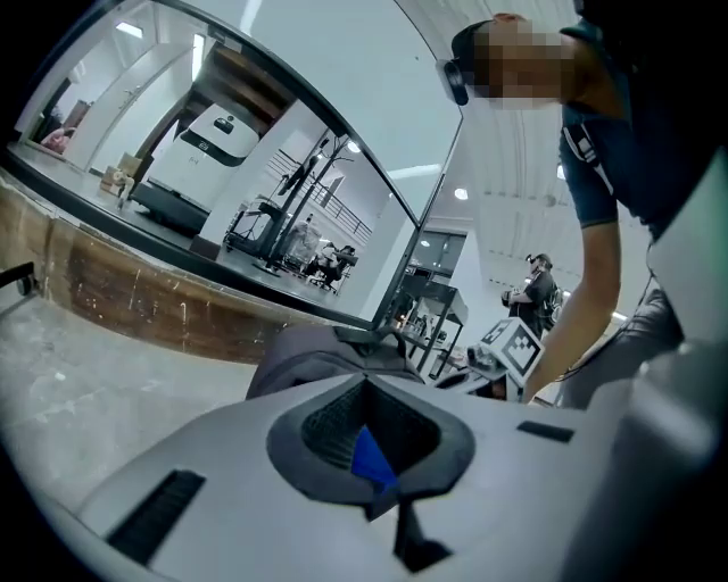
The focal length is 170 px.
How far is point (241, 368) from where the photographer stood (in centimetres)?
60.2

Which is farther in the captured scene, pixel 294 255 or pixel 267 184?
pixel 267 184

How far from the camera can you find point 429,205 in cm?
63.7

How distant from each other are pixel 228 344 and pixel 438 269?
715.0 cm

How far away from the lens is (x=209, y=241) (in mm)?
569

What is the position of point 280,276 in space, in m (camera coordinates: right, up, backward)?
(-0.858, 0.141, -1.657)

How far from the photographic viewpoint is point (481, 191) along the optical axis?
7.183 ft

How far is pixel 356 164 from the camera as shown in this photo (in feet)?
18.466

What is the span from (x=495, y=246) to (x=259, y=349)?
4626 mm

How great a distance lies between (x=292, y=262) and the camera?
3259 millimetres

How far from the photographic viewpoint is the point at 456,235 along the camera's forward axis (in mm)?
6571

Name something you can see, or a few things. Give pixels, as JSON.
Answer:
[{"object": "backpack", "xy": [319, 352]}]

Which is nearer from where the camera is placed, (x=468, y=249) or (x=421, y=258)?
(x=468, y=249)

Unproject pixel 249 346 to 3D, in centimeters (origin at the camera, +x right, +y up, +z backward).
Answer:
(-47.4, -23.1, -61.7)

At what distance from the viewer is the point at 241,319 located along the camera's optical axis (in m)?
0.569

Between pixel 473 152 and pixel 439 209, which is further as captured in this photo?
pixel 439 209

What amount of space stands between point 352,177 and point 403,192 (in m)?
7.294

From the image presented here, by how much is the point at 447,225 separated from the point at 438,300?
6490 millimetres
